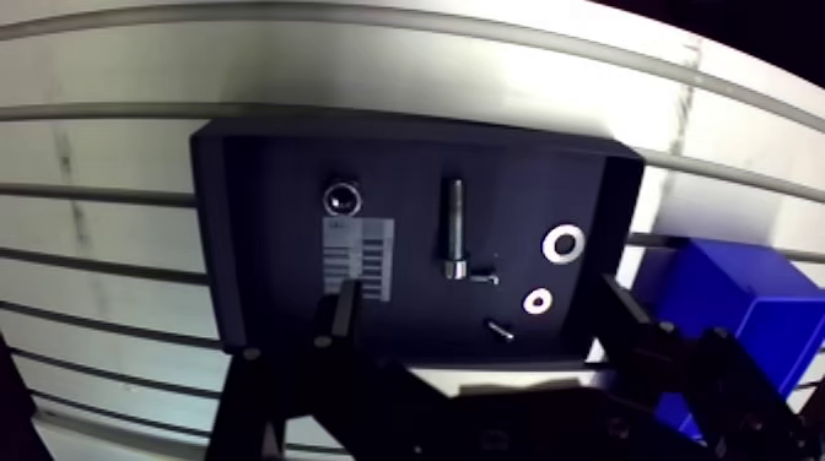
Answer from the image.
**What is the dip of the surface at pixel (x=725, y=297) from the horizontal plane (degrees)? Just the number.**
86

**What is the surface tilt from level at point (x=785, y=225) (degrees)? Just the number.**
0

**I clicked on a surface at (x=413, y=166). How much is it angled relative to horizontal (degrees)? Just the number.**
2

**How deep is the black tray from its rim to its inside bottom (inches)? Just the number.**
0.9

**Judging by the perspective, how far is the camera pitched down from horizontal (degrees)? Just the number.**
63

